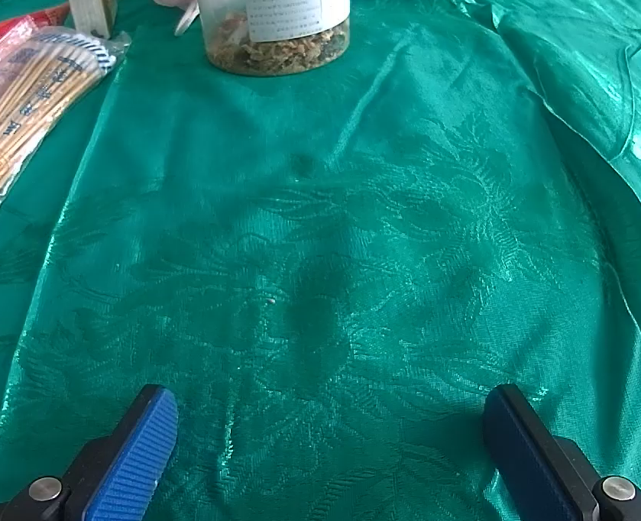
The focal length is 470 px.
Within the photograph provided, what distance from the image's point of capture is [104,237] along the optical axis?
0.519ft

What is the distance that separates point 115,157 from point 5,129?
66mm

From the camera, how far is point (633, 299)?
0.130 metres

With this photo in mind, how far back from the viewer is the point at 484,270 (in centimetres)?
14.3

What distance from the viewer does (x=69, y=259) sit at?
153 mm

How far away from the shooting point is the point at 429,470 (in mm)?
105

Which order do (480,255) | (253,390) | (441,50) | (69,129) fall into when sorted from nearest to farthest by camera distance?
1. (253,390)
2. (480,255)
3. (69,129)
4. (441,50)

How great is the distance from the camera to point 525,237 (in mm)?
152

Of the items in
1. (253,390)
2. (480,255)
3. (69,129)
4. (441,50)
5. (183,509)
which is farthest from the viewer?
(441,50)

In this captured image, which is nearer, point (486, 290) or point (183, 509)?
point (183, 509)

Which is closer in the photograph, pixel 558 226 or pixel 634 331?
pixel 634 331

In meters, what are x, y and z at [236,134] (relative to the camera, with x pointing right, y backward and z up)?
(-0.035, -0.193, 0.053)

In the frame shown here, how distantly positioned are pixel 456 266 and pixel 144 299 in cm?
9.9

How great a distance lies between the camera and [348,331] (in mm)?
132

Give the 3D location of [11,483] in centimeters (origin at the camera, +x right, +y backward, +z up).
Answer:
(-8.8, -10.2, -6.3)

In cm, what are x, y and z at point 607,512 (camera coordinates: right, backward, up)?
(4.9, -6.1, -4.3)

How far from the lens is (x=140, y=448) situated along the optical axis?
8.8 centimetres

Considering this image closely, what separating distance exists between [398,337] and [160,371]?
0.068m

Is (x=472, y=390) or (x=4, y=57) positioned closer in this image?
(x=472, y=390)

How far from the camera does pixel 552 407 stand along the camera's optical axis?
0.113m

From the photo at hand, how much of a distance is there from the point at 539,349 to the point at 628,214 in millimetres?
71

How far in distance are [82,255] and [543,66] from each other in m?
0.244

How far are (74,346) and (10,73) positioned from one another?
173 millimetres
